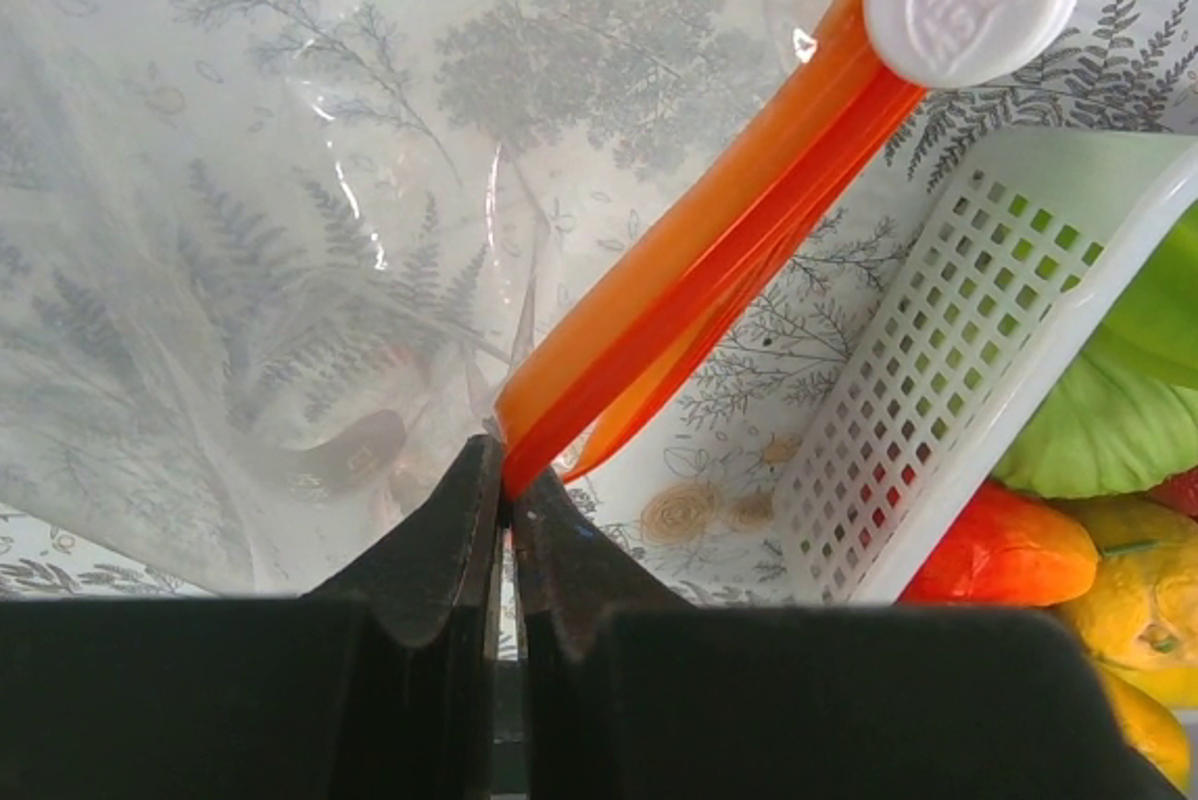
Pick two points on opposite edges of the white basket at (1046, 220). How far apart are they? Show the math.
Physical size ≈ 19.7 cm
Opposite edges: (790, 564), (1114, 134)
Apparent size = √((1114 - 790)² + (564 - 134)²) = 538 px
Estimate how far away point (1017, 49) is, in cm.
6.7
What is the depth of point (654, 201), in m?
0.29
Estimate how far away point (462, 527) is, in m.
0.10
